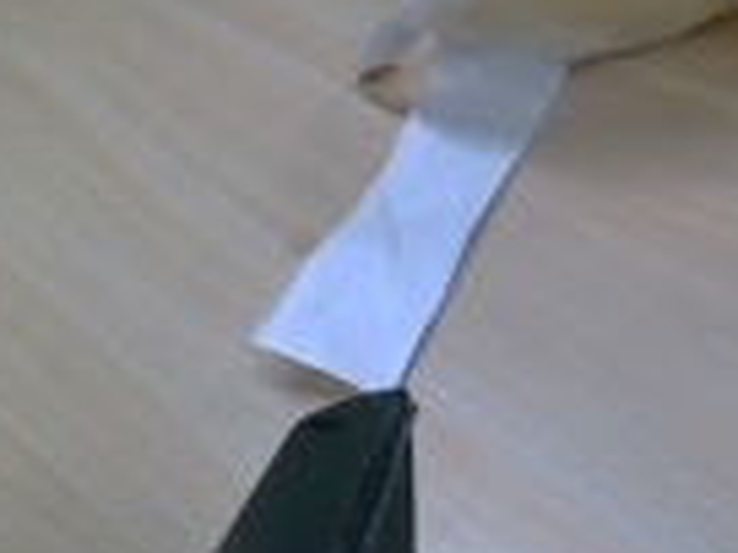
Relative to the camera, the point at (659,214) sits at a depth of 21.9cm.
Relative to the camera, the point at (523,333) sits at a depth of 20.9cm.
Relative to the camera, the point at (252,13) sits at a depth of 31.4cm.
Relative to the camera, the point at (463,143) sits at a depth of 25.0cm.
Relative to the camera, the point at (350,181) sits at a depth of 25.5cm.
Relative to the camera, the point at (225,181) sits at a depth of 26.9cm.
